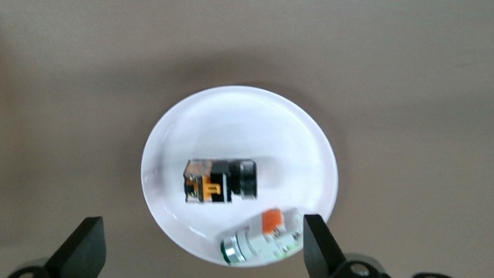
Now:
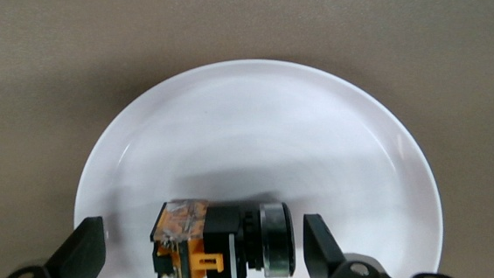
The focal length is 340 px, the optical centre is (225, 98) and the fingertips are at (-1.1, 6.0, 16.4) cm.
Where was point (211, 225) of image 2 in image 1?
[214, 170]
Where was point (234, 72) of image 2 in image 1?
[230, 91]
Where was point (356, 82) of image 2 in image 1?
[298, 100]
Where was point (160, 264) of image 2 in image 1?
[187, 189]
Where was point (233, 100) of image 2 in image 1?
[229, 105]
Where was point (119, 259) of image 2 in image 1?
[162, 191]
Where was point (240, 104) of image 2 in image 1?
[233, 107]
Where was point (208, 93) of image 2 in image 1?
[215, 100]
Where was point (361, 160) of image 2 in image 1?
[298, 141]
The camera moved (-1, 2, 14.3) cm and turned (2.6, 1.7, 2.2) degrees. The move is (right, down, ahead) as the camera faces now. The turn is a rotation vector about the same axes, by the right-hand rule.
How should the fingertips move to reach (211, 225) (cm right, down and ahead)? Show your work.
Match in image 1: (214, 170)
Lens distortion: small
With the camera's turn undone = (214, 170) rotated by (-2.6, -1.7, -2.2) degrees = (207, 187)
Parallax in y = 187 − 225 = -38 px
Pixels from centre = 187 − 98 = 89 px
Depth = (focal length × move down − pixels from centre × move ahead) / parallax = (340 × 2 − 89 × 14.3) / (-38) = (680 − 1272.7) / (-38) = -592.7 / (-38) = 15.6 cm
Right of the camera = (x − centre x) × depth / focal length = (211 − 225) × 15.6 / 340 = -0.6 cm
Down from the camera = (y − centre y) × depth / focal length = (225 − 98) × 15.6 / 340 = 5.8 cm
From the fingertips = (right, down, depth) − fingertips = (-0.6, 5.8, 15.6) − (-1.1, 6.0, 16.4) = (0.5, -0.2, -0.8) cm
Between the fingers? yes
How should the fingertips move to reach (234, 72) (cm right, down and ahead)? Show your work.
Match in image 1: (230, 91)
Lens distortion: small
With the camera's turn undone = (230, 91) rotated by (-2.6, -1.7, -2.2) degrees = (220, 106)
Parallax in y = 106 − 72 = 34 px
Pixels from centre = 106 − 98 = 8 px
Depth = (focal length × move down − pixels from centre × move ahead) / parallax = (340 × 2 − 8 × 14.3) / 34 = (680 − 114.4) / 34 = 565.6 / 34 = 16.6 cm
Right of the camera = (x − centre x) × depth / focal length = (234 − 225) × 16.6 / 340 = 0.4 cm
Down from the camera = (y − centre y) × depth / focal length = (72 − 98) × 16.6 / 340 = -1.3 cm
From the fingertips = (right, down, depth) − fingertips = (0.4, -1.3, 16.6) − (-1.1, 6.0, 16.4) = (1.5, -7.3, 0.2) cm
Between the fingers? no
